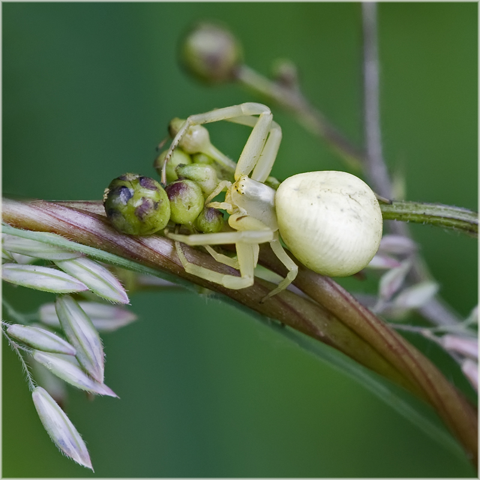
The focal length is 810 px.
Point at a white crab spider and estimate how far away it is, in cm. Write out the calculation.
Position in the image: (290, 210)
Edge pixels: (171, 146), (369, 259)
Span in the image = √((369 - 171)² + (259 - 146)²) = 228 px
Actual span ≈ 1.1 cm
Distance = focal length × actual span / span in the image = 810 × 1.1 / 228 = 3.9 cm
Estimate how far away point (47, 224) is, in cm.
3.4
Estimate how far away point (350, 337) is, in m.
0.04
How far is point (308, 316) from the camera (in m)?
0.04
